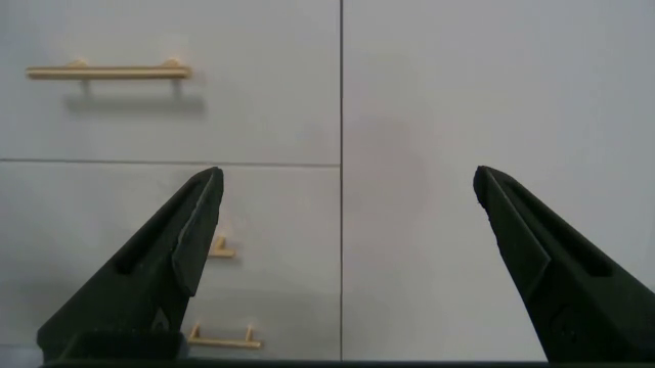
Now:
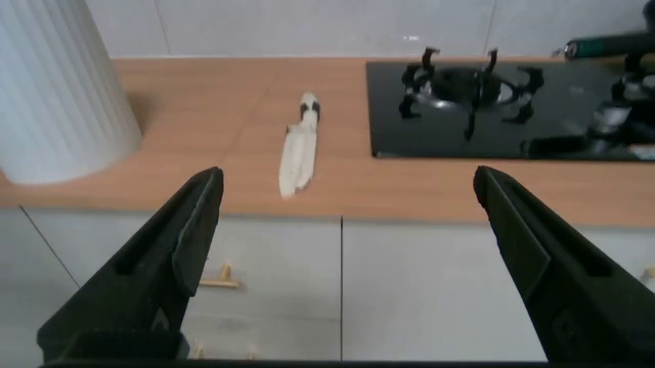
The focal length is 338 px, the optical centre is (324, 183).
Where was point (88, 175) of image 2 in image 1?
out of view
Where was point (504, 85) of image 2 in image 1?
out of view
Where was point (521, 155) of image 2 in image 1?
out of view
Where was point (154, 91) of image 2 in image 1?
out of view
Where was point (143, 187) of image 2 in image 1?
out of view
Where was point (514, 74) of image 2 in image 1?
out of view
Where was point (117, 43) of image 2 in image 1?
out of view
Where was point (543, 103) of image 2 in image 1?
out of view
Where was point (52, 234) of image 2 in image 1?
out of view
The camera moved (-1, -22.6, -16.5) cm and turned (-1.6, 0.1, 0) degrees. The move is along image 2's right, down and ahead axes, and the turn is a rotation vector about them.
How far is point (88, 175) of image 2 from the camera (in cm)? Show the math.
Same point in image 1: out of view, so can't triangulate
Depth ≈ 42.0 cm
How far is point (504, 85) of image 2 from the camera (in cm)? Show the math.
Same point in image 1: out of view, so can't triangulate
Depth ≈ 57.8 cm
